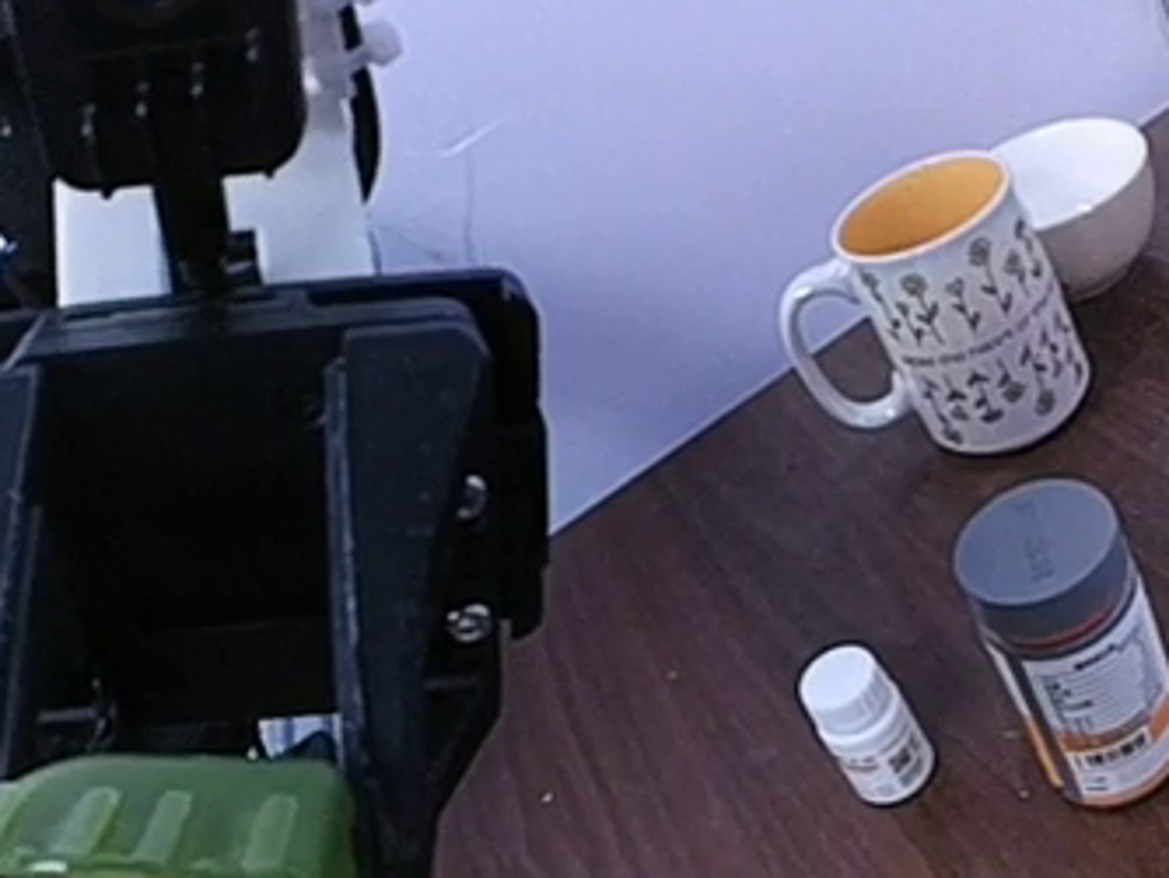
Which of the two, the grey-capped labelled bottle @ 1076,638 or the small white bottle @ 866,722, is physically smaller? The small white bottle.
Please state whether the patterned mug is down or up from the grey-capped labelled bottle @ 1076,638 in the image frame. Up.
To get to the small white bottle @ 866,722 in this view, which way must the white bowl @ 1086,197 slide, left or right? Left.
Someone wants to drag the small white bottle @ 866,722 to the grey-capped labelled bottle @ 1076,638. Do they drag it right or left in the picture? Right.
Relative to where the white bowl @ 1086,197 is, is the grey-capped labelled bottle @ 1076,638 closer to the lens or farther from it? Closer.
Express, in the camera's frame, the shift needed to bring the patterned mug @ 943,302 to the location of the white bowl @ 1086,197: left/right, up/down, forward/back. 11.5 centimetres right, then 7.9 centimetres up, then 9.6 centimetres forward.
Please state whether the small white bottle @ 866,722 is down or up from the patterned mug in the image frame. Down.
